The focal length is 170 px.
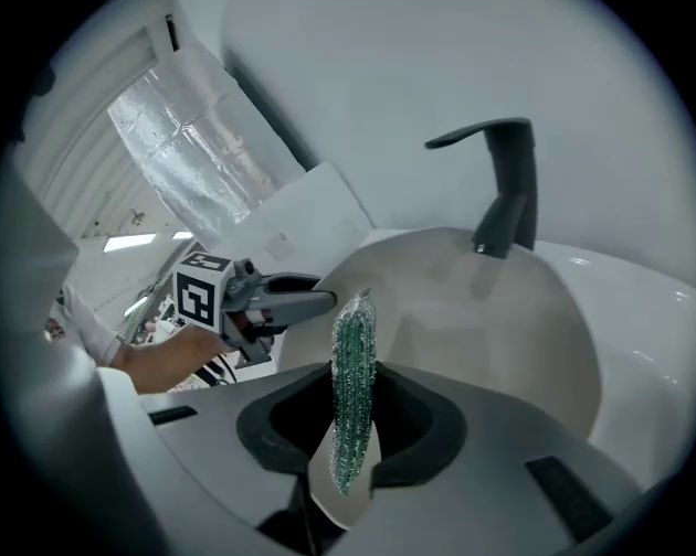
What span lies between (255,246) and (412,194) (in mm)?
379

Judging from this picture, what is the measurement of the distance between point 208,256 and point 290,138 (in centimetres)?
47.3

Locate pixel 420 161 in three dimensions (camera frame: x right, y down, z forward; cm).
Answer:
(13.0, -21.2, 25.1)

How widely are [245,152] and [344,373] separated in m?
0.55

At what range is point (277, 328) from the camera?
0.20 m

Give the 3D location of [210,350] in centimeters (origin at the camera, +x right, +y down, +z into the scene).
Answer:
(-18.3, 9.6, 17.6)

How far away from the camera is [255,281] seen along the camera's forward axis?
21.2 cm

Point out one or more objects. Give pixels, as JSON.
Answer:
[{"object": "green scrubber", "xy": [354, 327]}]

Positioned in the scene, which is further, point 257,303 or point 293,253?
point 293,253

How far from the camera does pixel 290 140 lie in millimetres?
424

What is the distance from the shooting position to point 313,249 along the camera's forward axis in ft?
1.43

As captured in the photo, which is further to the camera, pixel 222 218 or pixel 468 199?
pixel 222 218

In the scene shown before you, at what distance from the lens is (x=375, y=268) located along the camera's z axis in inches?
8.89

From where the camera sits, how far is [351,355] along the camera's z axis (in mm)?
72

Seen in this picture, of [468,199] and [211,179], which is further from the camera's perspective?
[211,179]

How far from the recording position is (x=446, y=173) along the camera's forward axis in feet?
0.76

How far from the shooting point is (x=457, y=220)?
0.918 feet

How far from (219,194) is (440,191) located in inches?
20.63
